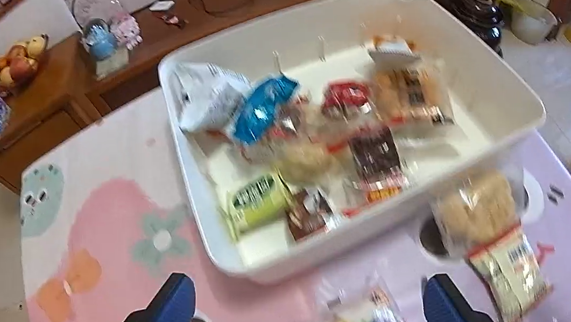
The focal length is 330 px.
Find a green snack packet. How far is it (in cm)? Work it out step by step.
Pixel: (263, 200)
Opposite edges: (245, 185), (266, 223)
Size in the image = √((266 − 245)² + (223 − 185)²) = 43 px
Actual size ≈ 4.0 cm
Distance = focal length × actual size / size in the image = 330 × 4.0 / 43 = 30.7 cm
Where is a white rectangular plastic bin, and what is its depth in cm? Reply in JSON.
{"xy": [317, 40], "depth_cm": 36.7}
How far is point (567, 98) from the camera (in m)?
1.18
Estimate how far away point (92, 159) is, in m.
0.36
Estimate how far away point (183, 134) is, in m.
0.28
